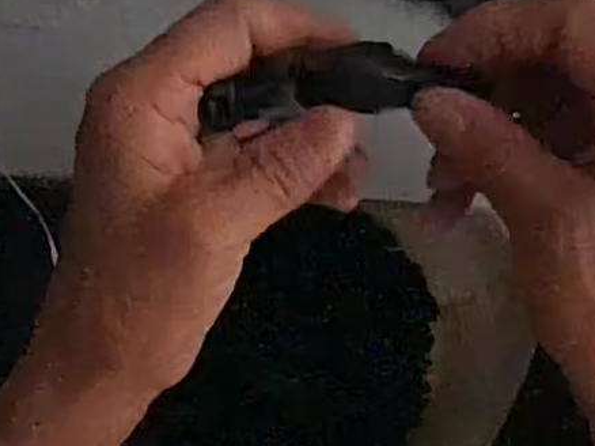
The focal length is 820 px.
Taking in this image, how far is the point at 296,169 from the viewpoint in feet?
0.746

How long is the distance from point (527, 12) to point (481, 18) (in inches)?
0.51

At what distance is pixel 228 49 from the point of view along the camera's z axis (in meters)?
0.227

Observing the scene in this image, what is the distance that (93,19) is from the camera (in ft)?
1.051

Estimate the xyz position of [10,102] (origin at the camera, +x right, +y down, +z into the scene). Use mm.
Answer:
(-106, -44, 313)

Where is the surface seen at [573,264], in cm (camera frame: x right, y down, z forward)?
(7.3, 1.1, 21.3)

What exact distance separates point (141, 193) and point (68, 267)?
0.030m

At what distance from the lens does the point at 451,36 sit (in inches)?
9.01

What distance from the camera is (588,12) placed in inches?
8.15

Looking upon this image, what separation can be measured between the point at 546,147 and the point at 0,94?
0.202m

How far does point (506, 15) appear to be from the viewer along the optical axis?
0.220 meters

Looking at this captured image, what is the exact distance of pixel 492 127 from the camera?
224 millimetres

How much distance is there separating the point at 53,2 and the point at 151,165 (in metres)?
0.134

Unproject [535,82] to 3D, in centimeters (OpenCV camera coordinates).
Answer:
(6.4, -3.7, 21.8)

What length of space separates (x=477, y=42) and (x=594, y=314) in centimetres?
8.0

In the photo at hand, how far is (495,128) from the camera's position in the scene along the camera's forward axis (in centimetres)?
22.4

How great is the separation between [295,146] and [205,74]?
31 millimetres

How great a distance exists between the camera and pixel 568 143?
21.4 centimetres
